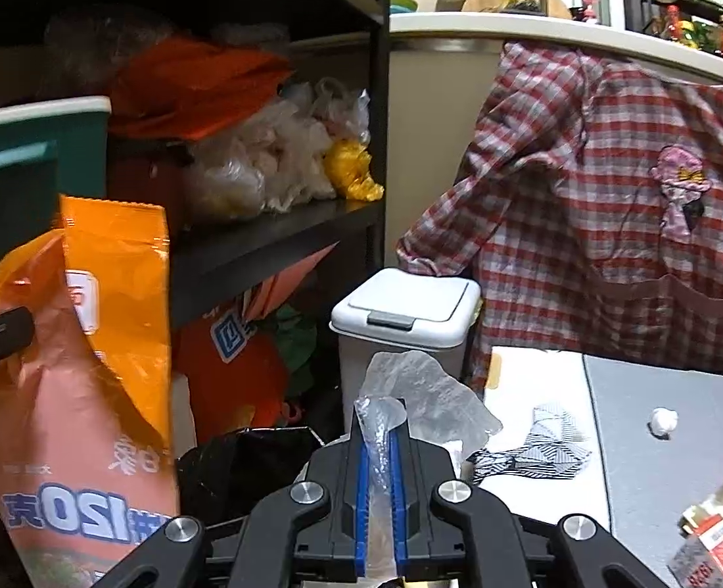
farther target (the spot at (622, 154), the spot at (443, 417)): the spot at (622, 154)
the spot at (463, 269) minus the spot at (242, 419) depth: 7 inches
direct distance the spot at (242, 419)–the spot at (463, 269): 18 inches
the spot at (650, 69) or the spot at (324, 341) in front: the spot at (650, 69)
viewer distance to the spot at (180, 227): 19 inches
